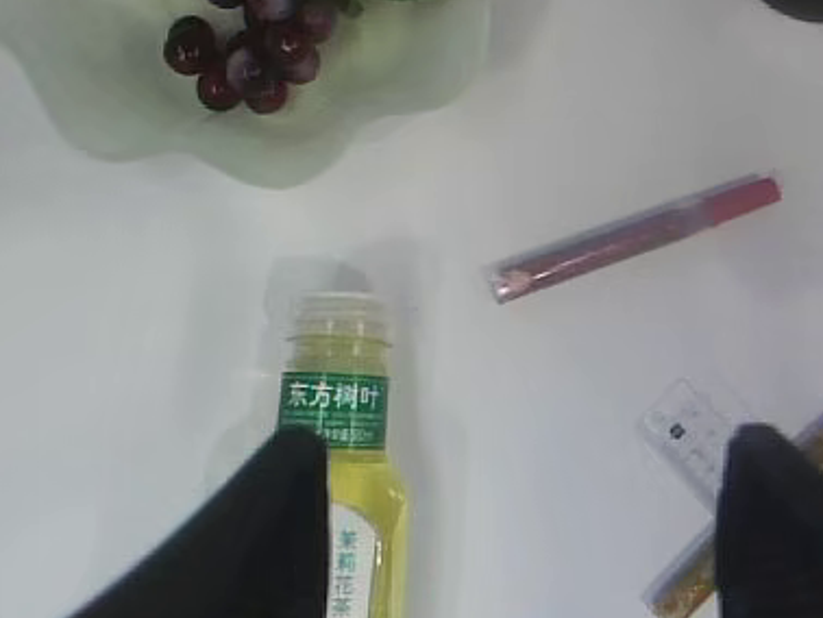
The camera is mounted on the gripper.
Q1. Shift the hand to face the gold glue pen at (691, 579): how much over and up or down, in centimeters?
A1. right: 7.0; down: 21.8

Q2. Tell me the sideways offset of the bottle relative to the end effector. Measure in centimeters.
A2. left: 6.5

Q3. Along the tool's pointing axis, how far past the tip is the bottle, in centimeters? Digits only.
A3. 24.4

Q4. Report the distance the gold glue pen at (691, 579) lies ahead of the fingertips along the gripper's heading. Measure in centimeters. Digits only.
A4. 25.1

